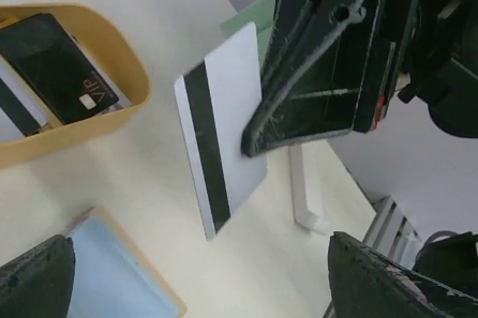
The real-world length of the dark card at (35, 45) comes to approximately 84 mm.
